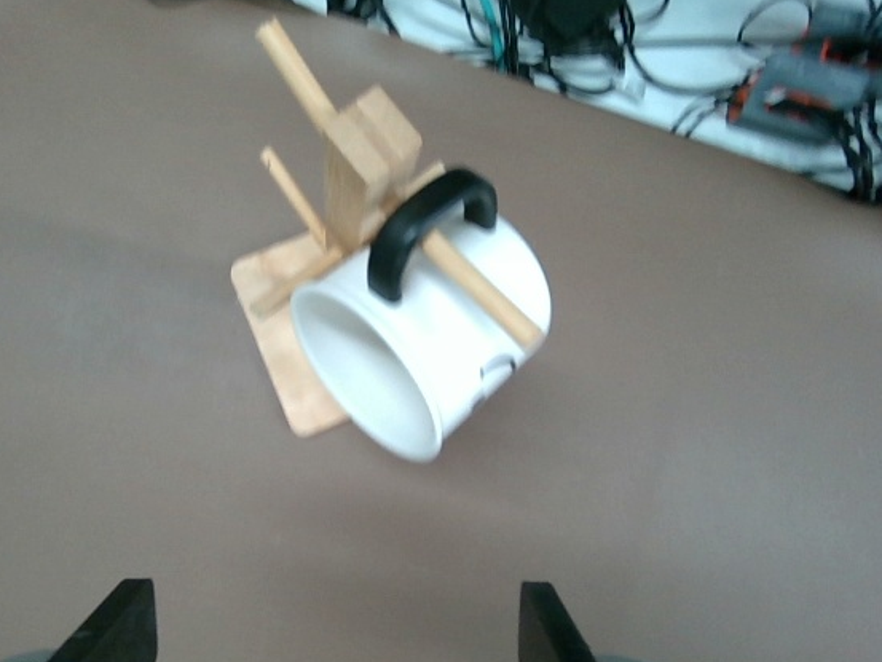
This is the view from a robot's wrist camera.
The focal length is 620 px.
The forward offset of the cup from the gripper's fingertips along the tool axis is 0.08 meters.
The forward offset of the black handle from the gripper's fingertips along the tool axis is 0.08 meters.
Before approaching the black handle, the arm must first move 0.04 meters right and 0.13 meters up.
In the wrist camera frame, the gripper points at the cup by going up.
